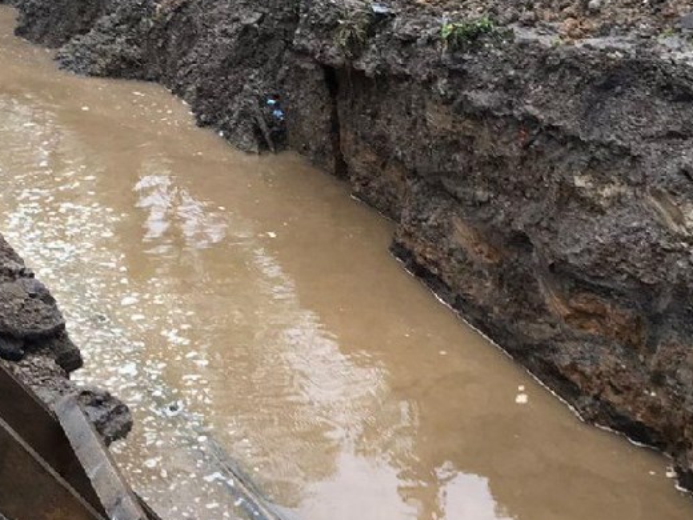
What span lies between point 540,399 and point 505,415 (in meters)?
0.28

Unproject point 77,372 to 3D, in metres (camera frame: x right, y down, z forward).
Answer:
(-1.53, 0.64, 6.04)

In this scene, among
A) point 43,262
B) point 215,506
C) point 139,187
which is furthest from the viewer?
point 139,187

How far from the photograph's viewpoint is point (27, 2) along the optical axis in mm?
12314

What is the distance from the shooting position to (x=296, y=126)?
8.94 metres

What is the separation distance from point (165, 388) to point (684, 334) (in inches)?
107

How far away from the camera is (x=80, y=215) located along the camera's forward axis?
7981mm

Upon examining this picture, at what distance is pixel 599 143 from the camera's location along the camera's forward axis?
5920 millimetres

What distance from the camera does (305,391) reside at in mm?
6140

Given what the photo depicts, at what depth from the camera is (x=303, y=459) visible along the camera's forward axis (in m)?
5.61

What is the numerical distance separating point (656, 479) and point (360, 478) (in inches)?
57.7

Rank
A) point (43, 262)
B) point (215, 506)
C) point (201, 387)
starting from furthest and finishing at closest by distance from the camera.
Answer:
point (43, 262) → point (201, 387) → point (215, 506)

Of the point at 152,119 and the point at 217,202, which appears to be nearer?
the point at 217,202

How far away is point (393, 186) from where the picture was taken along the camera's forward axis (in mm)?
7955

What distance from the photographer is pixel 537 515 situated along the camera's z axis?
535 centimetres

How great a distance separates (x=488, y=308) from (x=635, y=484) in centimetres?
155

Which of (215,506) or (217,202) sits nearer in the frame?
(215,506)

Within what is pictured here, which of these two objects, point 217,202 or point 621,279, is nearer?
point 621,279

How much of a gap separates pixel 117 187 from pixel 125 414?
4252mm

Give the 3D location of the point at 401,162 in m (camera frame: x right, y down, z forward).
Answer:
(0.39, -0.70, 7.74)

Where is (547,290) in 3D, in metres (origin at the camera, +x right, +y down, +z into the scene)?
(1.12, 0.16, 6.26)

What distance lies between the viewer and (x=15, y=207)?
26.3ft

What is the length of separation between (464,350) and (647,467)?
134cm
